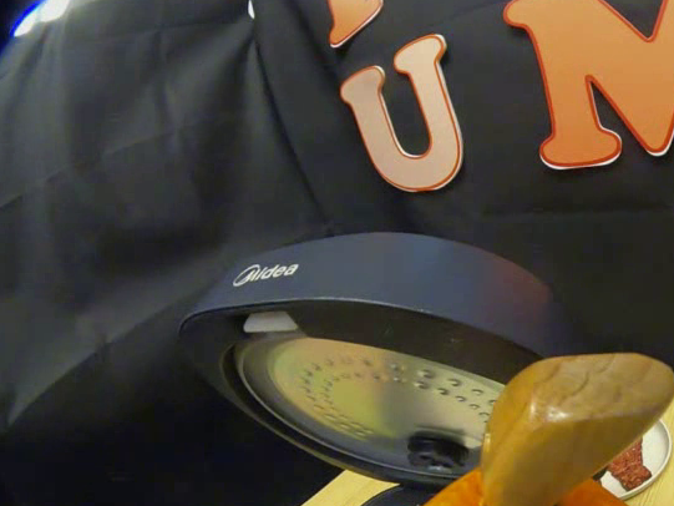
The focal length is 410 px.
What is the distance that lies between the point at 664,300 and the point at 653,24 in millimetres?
443

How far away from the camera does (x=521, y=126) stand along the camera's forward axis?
0.498m

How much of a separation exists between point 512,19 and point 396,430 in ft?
1.874

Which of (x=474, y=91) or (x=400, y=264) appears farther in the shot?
(x=474, y=91)

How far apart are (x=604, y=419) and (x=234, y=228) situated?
3.062ft

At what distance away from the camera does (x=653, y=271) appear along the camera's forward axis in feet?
1.366

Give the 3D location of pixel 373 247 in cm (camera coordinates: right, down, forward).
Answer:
(1.1, -0.2, 12.2)

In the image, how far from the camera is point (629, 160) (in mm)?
394

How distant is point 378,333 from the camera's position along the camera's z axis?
107 mm

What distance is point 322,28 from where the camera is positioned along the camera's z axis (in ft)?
2.517

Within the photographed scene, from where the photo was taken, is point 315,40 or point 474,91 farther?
point 315,40

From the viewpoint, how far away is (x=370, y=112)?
0.734 m

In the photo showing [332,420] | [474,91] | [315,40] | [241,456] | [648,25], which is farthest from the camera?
[241,456]

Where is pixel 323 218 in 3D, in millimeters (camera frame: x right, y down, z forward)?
(-38, -96, 1013)

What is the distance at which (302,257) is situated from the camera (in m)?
0.131

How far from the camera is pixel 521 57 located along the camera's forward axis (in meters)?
0.455

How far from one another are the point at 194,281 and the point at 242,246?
0.146 metres
